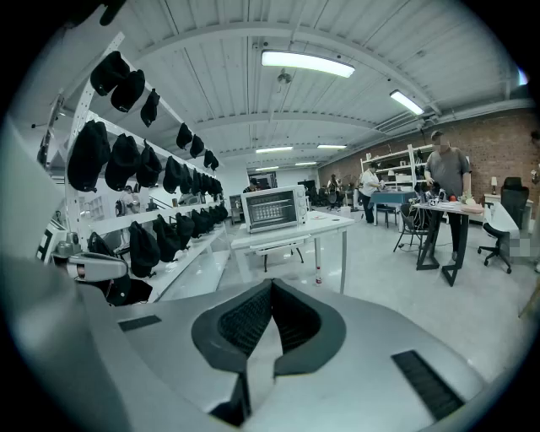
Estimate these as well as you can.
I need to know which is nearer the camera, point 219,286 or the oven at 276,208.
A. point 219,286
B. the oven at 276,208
B
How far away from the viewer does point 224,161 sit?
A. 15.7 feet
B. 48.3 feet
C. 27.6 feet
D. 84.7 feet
A
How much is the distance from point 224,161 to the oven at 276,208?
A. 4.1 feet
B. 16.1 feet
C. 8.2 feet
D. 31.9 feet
B
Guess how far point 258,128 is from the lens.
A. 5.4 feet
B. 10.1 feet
B
